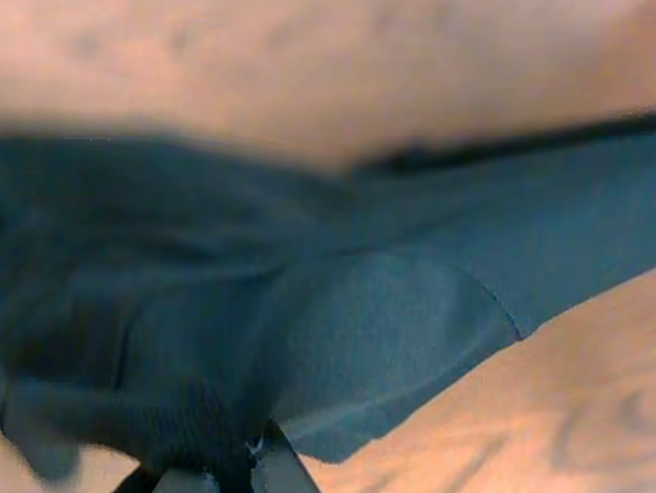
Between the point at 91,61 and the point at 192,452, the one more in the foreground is the point at 192,452.
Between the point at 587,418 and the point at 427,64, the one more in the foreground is the point at 587,418.
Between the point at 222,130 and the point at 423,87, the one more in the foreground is the point at 222,130.
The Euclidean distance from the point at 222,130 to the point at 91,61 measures 5.7 in.
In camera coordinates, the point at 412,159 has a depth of 26.0 in.
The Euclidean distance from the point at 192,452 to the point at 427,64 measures 28.1 in.
